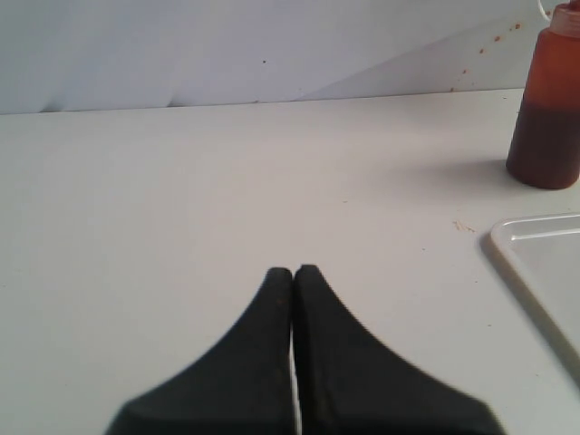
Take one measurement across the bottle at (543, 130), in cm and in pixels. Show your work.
Real size ≈ 15.2 cm
Edges: (543, 30), (543, 188)
Apparent size = 188 - 30 = 158 px
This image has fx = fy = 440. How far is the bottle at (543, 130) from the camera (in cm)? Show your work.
Distance = focal length × real size / apparent size = 440 × 15.2 / 158 = 42.3 cm
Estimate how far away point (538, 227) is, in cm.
40.2
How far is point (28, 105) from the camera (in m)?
0.67
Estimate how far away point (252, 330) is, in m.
0.09
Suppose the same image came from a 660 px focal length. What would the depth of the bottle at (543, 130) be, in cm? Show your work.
Distance = focal length × real size / apparent size = 660 × 15.2 / 158 = 63.5 cm
